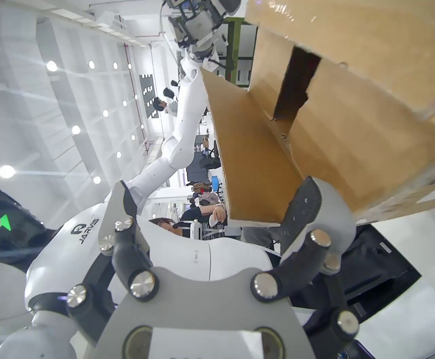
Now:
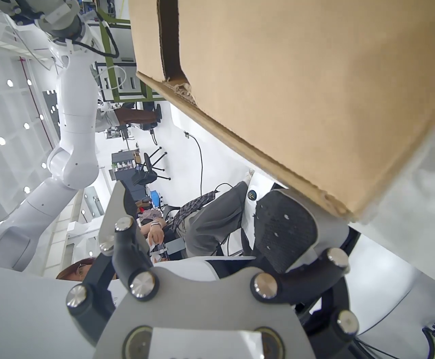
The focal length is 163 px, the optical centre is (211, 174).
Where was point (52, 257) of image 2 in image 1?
hidden
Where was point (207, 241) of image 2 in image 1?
[261, 233]
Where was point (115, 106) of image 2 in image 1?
hidden
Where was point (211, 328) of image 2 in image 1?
on the gripper
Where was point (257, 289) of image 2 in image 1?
on the gripper
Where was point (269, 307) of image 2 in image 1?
on the gripper
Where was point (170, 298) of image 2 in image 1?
on the gripper
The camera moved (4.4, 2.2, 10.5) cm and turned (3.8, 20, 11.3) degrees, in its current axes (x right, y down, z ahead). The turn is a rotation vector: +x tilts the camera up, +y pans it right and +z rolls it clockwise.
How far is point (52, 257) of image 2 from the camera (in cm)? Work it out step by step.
Same point in image 1: hidden, so can't triangulate
Depth ≈ 375.4 cm
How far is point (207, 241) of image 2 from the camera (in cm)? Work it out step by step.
Same point in image 1: (261, 233)
Lens distortion: small
Corrected for the turn = (261, 233) rotated by (-3.8, -20, -11.3) degrees = (215, 237)
Disparity in x = 215 - 207 = 8 px, too small to triangulate
Depth ≈ 77.5 cm
